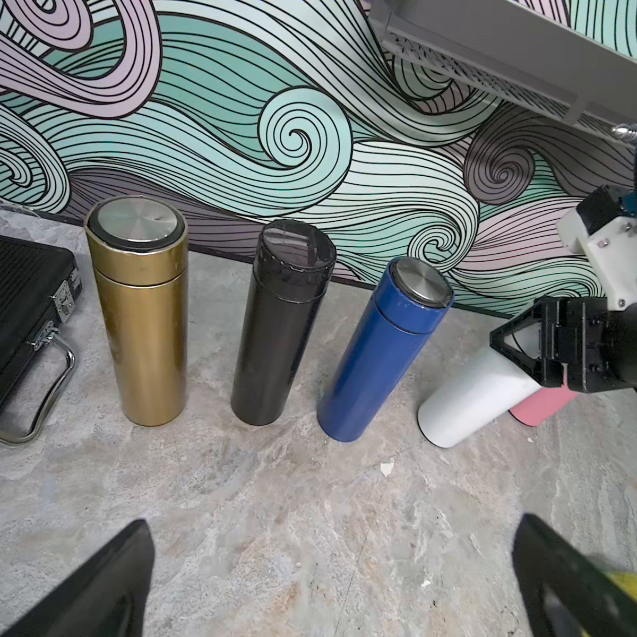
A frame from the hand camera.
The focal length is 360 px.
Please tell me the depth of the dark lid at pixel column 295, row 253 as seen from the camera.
Approximately 273 millimetres
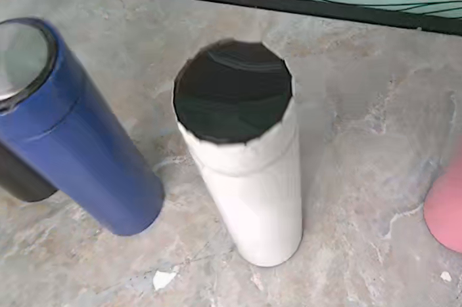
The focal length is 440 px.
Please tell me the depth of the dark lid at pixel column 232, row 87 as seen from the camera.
Approximately 219 millimetres
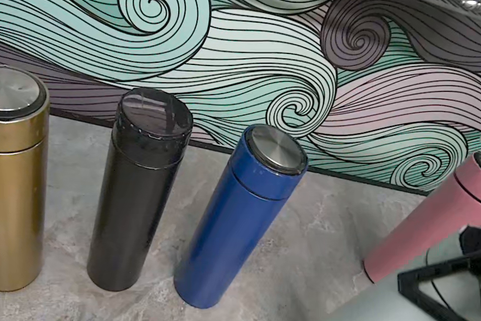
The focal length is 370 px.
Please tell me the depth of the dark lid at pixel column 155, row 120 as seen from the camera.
Approximately 294 millimetres
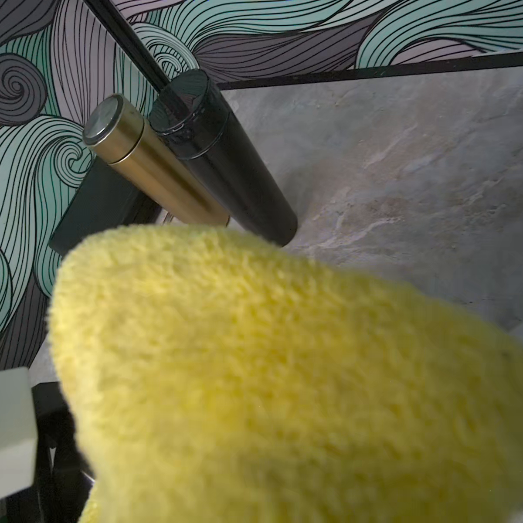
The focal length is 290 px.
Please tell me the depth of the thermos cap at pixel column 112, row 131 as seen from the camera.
Approximately 295 millimetres
